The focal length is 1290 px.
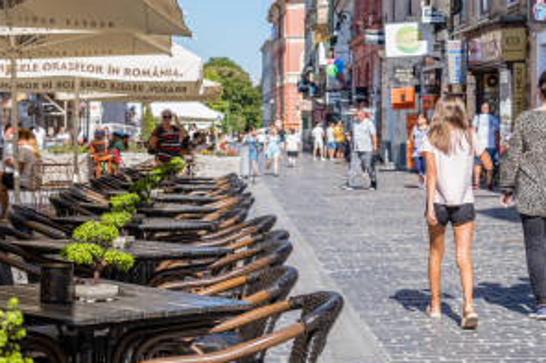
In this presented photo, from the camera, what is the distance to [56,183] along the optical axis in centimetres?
2200

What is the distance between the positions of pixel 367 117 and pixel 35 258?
2198 cm

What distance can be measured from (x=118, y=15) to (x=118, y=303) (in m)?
6.87

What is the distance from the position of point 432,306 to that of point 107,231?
4555 mm

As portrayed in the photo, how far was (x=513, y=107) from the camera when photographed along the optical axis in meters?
28.8

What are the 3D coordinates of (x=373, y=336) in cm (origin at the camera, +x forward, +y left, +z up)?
(855, -66, -102)

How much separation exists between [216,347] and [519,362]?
237 cm

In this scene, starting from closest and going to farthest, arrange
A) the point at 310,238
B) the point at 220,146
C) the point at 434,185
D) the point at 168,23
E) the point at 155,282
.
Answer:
the point at 155,282 → the point at 434,185 → the point at 168,23 → the point at 310,238 → the point at 220,146

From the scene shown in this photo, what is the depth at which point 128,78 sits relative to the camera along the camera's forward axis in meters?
17.7

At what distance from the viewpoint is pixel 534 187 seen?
9440 millimetres

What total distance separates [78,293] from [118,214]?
4.11 feet

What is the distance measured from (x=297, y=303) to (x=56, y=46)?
12.2 metres

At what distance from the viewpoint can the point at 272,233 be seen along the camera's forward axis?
7.11 m

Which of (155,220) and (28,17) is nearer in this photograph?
(155,220)

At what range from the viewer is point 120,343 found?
4956 mm

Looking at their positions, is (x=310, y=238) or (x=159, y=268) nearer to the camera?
(x=159, y=268)

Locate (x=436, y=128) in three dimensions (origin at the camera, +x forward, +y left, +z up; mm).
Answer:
(9137, -1140, 374)

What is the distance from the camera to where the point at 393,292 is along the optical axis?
10.9 metres

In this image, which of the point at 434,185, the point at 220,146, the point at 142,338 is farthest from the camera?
the point at 220,146

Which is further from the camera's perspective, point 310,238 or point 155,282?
point 310,238

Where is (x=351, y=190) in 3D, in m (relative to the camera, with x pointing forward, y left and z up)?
(28.64, -1.72, -0.20)

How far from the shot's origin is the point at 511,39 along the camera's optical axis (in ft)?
92.1

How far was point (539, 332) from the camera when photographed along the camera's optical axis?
8.83m
